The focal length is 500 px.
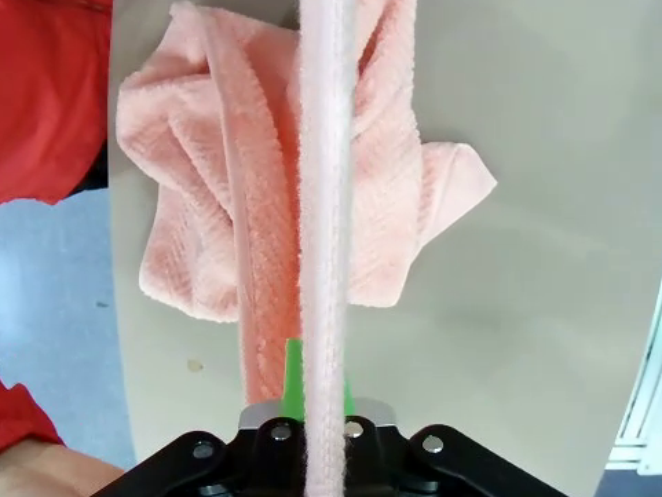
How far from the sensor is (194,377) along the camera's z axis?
56.3cm

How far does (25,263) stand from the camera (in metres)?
1.671

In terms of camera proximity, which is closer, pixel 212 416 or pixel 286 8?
pixel 286 8

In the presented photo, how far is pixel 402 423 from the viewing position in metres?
0.526

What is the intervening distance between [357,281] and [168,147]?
0.221 meters

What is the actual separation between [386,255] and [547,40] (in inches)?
9.90

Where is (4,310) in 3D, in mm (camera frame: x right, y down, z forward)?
(-1350, 266, 1758)

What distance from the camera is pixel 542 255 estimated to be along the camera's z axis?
1.490ft

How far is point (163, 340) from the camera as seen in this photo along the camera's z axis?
1.834 ft

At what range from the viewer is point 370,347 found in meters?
0.510

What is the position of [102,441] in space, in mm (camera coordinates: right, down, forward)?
(-939, 803, 1816)

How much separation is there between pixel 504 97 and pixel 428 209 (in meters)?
0.127

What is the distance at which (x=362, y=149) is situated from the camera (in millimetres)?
419

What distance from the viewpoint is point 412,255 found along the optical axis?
0.467 meters

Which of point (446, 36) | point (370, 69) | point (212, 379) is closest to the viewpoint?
point (370, 69)

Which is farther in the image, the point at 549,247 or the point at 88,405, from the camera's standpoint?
the point at 88,405

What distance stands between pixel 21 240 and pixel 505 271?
1792 mm

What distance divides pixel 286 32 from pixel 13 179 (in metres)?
0.311

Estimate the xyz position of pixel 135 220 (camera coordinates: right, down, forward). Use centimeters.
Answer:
(-21.7, -3.0, 52.7)

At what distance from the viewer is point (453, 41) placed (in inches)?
16.62

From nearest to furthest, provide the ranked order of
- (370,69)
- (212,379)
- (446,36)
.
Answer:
(370,69) → (446,36) → (212,379)

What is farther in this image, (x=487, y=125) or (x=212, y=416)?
(x=212, y=416)

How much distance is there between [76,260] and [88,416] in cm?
67.1
